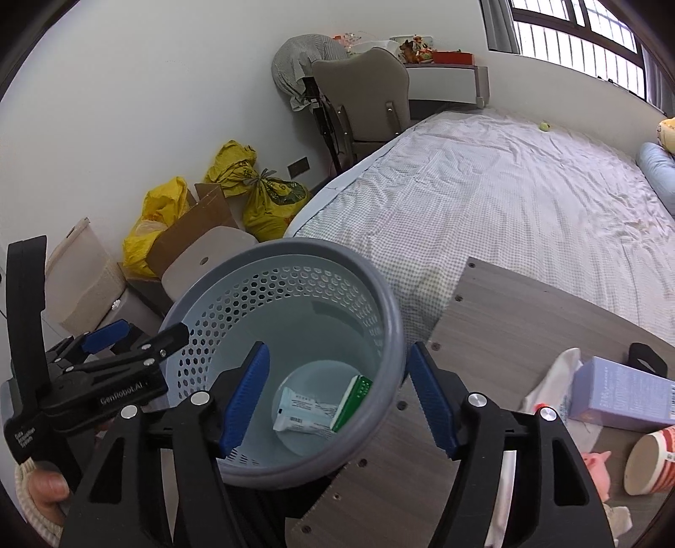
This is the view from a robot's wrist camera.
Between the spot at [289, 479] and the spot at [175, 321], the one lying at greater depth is the spot at [175, 321].
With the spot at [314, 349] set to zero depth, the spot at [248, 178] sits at 66.4 centimetres.
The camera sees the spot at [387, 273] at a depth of 40.9 centimetres.
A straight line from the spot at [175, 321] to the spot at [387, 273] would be 31.6 centimetres long.
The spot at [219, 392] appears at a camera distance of 8.0 centimetres.
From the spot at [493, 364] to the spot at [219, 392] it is 19.9 centimetres.
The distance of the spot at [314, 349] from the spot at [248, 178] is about 99.0 centimetres.
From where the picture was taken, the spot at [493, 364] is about 18.0 centimetres away.
